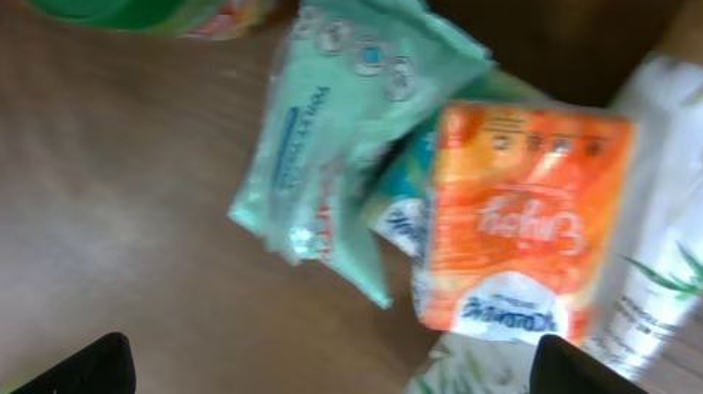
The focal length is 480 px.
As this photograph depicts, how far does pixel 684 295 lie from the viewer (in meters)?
0.143

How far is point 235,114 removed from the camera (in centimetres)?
22.6

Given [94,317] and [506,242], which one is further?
[94,317]

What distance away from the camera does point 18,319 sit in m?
0.309

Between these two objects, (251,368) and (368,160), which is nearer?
(368,160)

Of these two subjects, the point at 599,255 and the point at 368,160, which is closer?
the point at 599,255

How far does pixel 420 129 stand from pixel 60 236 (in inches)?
9.14

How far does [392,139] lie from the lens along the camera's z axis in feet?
0.548

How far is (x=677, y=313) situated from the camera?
145mm

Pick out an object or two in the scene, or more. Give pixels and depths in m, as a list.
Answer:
- teal wipes pack [346, 128]: 0.161 m
- white tube [687, 202]: 0.138 m

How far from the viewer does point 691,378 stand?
19.4 cm

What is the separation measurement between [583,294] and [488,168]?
0.046m

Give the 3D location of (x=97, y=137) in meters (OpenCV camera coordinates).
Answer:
(-0.139, -0.033, 0.254)

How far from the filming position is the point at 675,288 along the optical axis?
0.143 metres

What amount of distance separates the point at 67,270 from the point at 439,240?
0.242m

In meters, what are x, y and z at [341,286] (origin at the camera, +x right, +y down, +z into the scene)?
(-0.005, 0.043, 0.230)

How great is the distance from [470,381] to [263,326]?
112 mm

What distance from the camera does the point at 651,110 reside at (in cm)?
14.1
